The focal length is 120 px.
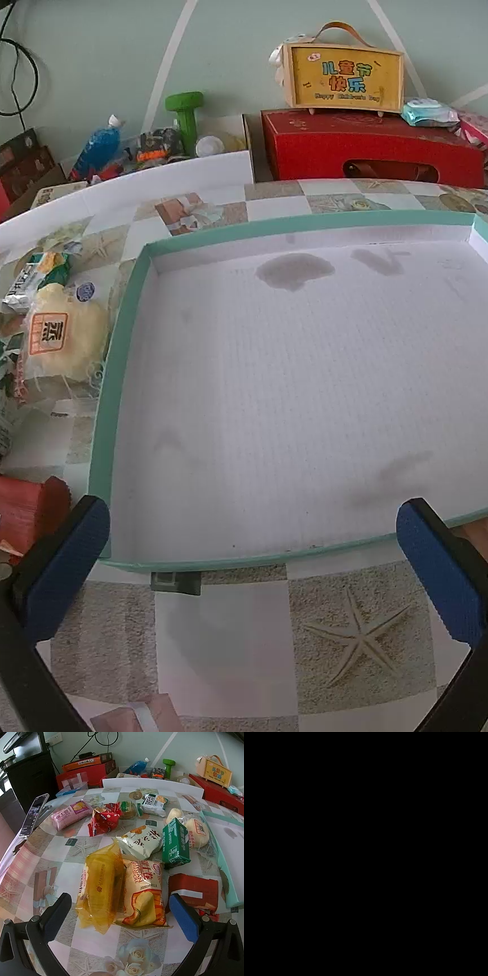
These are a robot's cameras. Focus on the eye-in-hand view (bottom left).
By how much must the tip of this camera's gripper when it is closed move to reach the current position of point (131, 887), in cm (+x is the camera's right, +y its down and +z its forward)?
(1.3, -0.7, -0.6)

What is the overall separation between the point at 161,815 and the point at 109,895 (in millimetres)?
215

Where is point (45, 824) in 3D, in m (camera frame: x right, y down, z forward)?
(-0.190, -0.076, 0.235)

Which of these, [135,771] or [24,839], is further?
[135,771]

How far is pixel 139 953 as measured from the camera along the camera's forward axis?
3.92 inches

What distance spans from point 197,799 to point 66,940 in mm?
499

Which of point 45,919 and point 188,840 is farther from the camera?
point 188,840

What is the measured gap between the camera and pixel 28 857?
0.593 ft

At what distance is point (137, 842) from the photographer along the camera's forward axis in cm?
18.1

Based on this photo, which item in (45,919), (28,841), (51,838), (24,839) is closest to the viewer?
(45,919)

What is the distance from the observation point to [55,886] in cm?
16.4

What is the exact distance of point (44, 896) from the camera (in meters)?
0.152

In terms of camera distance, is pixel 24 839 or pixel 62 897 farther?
pixel 24 839

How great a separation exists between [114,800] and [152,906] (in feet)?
0.982

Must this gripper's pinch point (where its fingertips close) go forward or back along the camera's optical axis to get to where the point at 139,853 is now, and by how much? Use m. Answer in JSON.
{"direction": "forward", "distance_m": 0.048}

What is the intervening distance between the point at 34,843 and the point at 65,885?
13.2 cm

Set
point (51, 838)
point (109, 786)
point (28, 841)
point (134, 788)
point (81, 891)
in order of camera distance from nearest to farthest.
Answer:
point (81, 891)
point (28, 841)
point (51, 838)
point (134, 788)
point (109, 786)

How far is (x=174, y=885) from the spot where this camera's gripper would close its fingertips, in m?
0.075

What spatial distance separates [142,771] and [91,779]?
0.924ft

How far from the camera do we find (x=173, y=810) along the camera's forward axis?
21.1 centimetres

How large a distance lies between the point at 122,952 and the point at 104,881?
0.306 feet

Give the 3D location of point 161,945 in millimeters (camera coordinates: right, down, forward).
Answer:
(50, 112, 102)

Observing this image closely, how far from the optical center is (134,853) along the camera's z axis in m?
0.176

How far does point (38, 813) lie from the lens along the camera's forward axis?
27.0 centimetres

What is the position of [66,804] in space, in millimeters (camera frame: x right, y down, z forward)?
(-177, -162, 317)

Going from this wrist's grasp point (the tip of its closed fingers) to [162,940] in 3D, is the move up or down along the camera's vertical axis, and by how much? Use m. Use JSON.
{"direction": "down", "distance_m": 0.063}

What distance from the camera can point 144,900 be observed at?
4.14 inches
